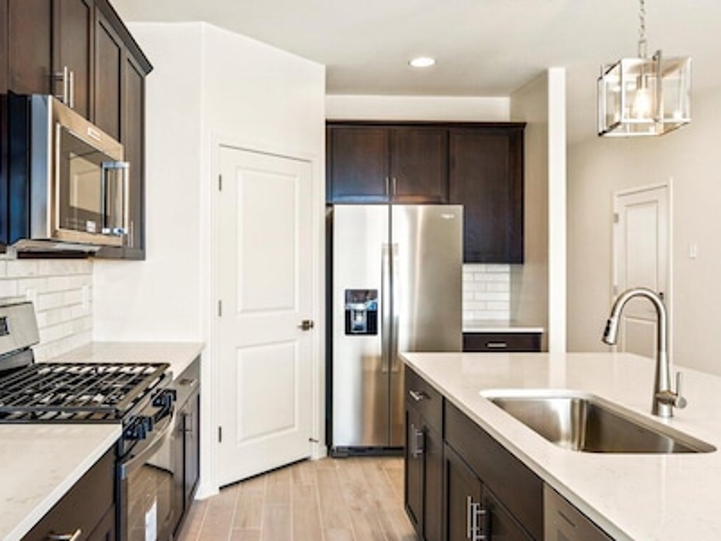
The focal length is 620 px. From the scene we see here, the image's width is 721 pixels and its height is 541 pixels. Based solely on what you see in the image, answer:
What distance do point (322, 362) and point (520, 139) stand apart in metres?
2.32

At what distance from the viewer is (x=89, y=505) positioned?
137cm

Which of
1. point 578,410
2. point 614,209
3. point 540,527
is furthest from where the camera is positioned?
point 614,209

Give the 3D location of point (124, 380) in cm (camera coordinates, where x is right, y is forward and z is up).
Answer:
(-81, 207, -38)

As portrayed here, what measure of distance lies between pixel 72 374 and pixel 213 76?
2.03 m

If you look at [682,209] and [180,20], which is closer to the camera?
[180,20]

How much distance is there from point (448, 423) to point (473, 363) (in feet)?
1.93

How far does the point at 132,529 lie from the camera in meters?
1.69

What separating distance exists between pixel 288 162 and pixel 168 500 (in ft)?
7.74

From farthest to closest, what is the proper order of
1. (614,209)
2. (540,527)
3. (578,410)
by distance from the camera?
(614,209), (578,410), (540,527)

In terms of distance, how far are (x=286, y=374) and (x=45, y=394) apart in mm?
2242

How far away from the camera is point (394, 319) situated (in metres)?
4.31

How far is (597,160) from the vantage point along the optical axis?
22.4 feet

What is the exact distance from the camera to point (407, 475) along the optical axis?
297 centimetres

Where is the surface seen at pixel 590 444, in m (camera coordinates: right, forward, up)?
(0.76, 2.14, -0.58)

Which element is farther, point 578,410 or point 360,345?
point 360,345

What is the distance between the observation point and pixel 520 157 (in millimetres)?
4940

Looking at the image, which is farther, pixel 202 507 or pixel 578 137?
pixel 578 137

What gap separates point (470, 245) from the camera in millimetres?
4932

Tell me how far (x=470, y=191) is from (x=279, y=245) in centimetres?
174

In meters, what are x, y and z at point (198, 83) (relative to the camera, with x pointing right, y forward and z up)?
(-0.91, 3.43, 1.05)

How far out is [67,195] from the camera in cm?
174

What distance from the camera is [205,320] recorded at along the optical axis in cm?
342
